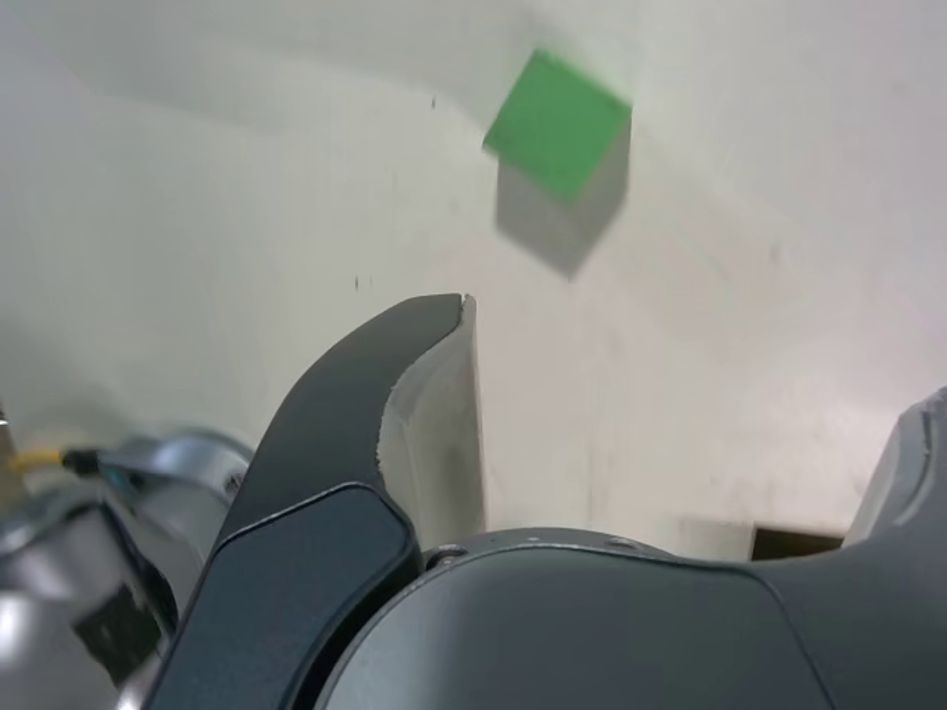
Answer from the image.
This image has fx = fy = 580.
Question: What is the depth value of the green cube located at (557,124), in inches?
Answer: 8.1 inches.

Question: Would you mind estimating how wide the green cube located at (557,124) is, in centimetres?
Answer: 4.0 centimetres.

